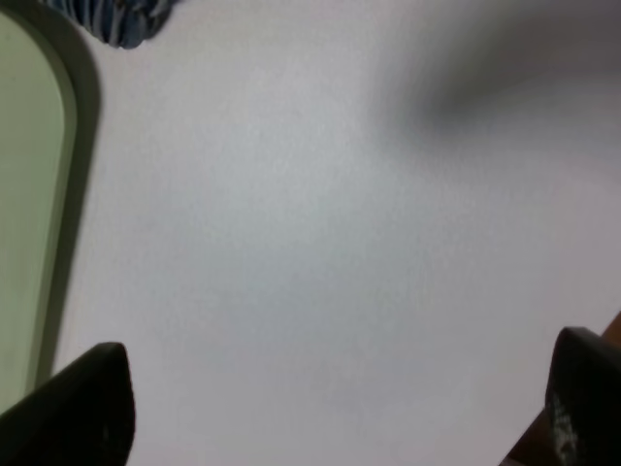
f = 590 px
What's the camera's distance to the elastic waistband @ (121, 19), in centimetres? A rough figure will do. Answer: Looks like 19 cm.
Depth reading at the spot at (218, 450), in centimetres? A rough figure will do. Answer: Estimated at 29 cm.
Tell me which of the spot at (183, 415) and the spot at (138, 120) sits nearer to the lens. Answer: The spot at (138, 120) is nearer.
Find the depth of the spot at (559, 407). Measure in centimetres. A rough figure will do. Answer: Somewhere near 10 cm.
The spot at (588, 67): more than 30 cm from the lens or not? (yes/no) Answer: No.
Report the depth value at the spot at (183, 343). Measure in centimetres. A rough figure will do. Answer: It's 26 cm away.
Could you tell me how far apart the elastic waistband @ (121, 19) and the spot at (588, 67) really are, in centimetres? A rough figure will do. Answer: Just about 15 cm.
